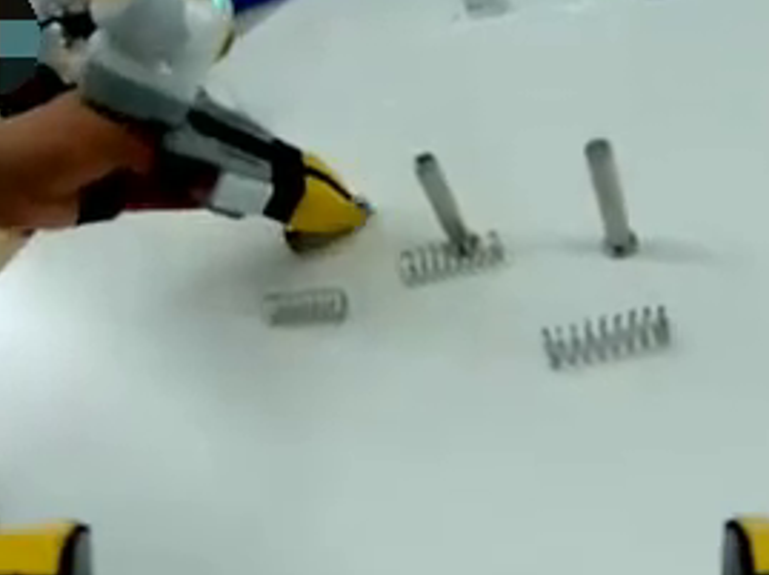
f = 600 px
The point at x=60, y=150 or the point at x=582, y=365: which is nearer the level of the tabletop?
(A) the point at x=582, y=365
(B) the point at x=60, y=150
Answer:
A
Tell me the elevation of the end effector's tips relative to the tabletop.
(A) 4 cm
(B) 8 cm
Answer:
B
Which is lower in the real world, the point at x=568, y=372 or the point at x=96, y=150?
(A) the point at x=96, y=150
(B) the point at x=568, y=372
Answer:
B
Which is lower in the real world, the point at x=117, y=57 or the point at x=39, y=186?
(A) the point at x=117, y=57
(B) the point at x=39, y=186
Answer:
B
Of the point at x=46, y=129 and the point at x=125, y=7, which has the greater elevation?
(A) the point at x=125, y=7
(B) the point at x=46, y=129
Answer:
A
